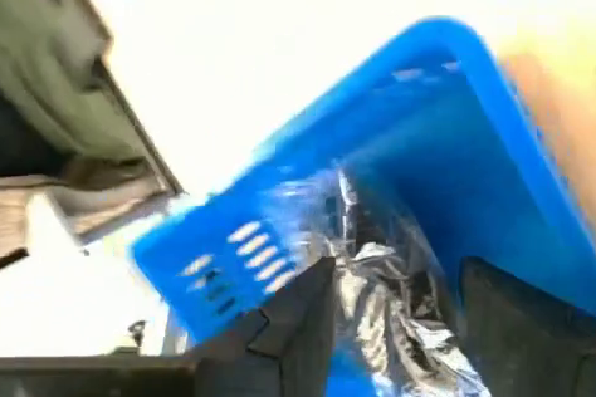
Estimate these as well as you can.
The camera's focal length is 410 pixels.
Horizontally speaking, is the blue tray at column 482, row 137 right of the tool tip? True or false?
True
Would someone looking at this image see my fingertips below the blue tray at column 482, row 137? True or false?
True
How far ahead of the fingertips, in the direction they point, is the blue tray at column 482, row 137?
Around 3.4 centimetres
